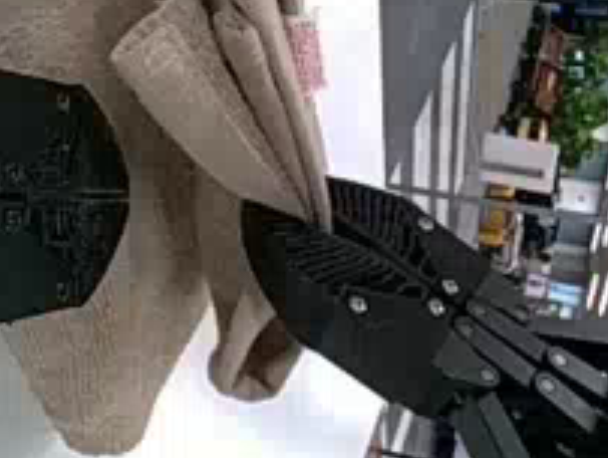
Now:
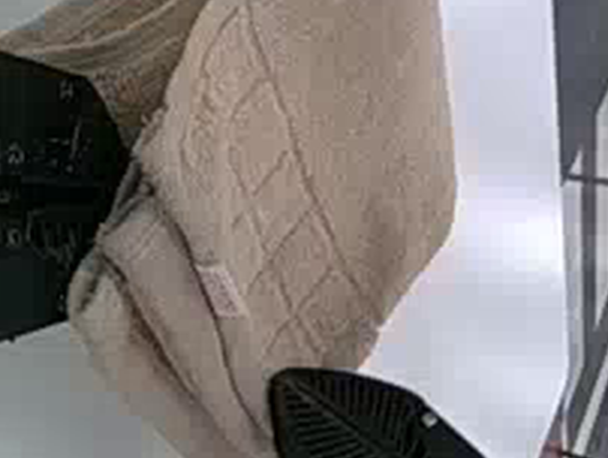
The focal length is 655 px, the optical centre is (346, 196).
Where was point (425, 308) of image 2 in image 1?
hidden
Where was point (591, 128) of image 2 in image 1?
[410, 139]
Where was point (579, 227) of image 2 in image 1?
hidden
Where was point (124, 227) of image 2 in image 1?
moved
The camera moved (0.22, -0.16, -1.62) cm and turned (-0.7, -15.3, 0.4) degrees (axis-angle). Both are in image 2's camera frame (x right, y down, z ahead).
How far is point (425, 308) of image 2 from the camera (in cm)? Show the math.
Match in image 1: hidden, so can't triangulate
Depth: about 43.5 cm
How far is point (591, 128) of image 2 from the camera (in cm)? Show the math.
Match in image 1: (410, 139)
Lens distortion: small
Corrected for the turn = (410, 139) rotated by (0.7, 15.3, -0.4) degrees = (596, 126)
Parallax in x = 596 - 591 = 5 px, too small to triangulate
Depth: about 428.3 cm
